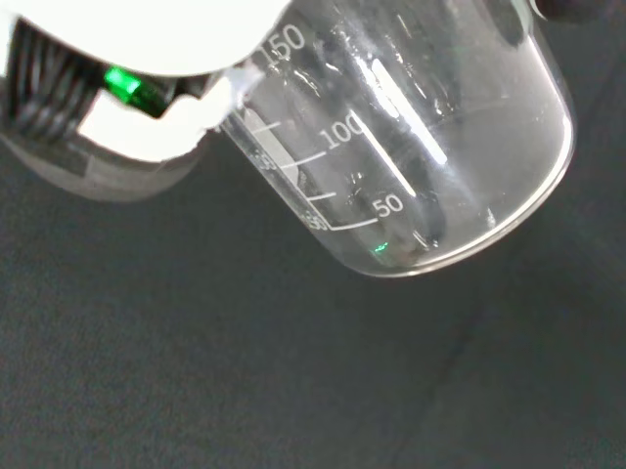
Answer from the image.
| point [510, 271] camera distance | 367 millimeters. |
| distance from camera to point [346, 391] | 330 millimeters. |
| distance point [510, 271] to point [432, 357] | 72 millimeters. |
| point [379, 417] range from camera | 342 millimeters. |
